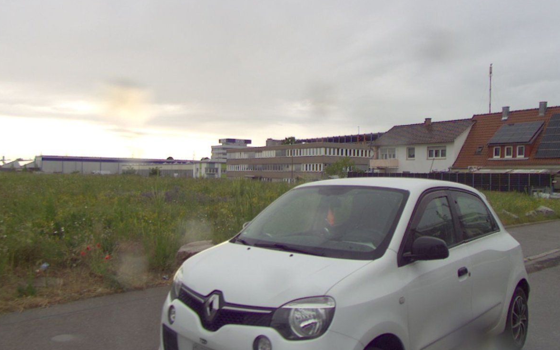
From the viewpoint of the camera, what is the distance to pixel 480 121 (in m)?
54.7

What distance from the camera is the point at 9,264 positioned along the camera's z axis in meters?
6.44

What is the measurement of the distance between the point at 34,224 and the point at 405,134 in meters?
56.0

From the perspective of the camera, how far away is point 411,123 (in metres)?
63.1

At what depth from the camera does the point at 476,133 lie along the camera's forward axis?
5396cm

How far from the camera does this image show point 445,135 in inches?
2158

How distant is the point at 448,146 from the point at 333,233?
2077 inches

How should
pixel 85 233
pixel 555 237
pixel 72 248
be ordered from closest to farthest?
pixel 72 248
pixel 85 233
pixel 555 237

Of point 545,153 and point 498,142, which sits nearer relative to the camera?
point 545,153

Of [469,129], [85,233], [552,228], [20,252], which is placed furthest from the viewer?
[469,129]

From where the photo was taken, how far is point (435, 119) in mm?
60418

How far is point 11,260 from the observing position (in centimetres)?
650

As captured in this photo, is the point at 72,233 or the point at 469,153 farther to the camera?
the point at 469,153

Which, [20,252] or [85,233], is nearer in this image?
[20,252]

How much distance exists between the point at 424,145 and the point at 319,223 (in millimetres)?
54628

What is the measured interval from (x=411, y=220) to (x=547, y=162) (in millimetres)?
47891

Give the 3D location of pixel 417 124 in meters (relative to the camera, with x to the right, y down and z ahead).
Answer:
(17.29, -6.13, 61.63)

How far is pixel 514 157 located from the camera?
48499 mm

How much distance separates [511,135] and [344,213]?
164 feet

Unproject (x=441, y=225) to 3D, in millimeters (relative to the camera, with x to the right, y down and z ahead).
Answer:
(1315, 404, 4004)

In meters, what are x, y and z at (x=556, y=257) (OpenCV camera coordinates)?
(5.67, 1.65, 10.28)

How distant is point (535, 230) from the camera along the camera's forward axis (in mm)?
15141

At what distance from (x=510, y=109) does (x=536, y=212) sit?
120 ft
